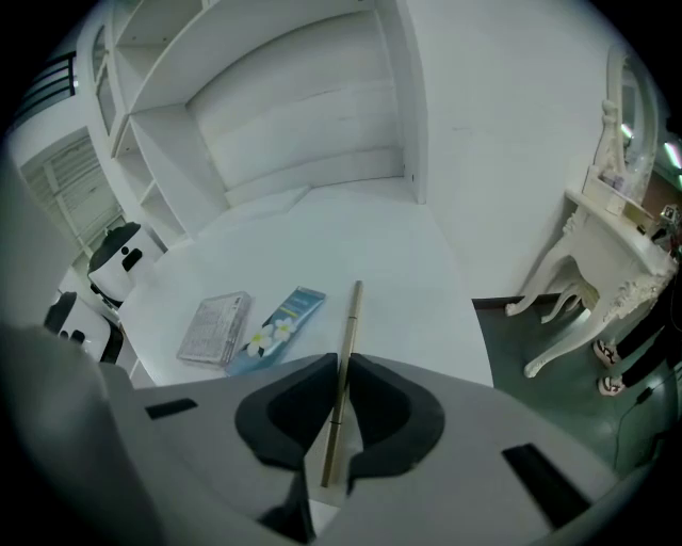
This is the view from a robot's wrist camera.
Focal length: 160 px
Taking depth into account, the spot at pixel <407, 335> and the spot at pixel <281, 346> are 0.10 metres apart.
The camera is separated from the spot at pixel <319, 183> by 0.48 metres.
Out of the thin gold pencil at <353, 320> and the spot at pixel <337, 176>, the one further from the camera is the spot at pixel <337, 176>.
The camera is separated from the spot at pixel <295, 193> by 0.45 metres.
Comparing the spot at pixel <337, 182> and the spot at pixel <281, 346>, the more distant object is the spot at pixel <337, 182>.
